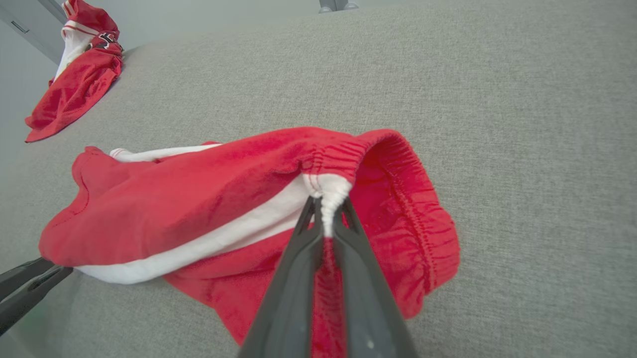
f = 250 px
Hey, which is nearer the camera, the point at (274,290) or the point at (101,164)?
The nearer one is the point at (274,290).
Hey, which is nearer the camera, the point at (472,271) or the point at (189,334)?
The nearer one is the point at (472,271).
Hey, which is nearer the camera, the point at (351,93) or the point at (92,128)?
The nearer one is the point at (351,93).
